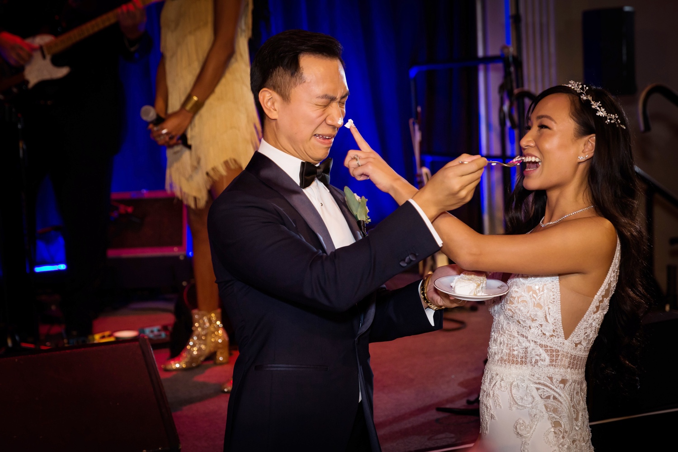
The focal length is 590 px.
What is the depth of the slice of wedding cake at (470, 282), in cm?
156.7
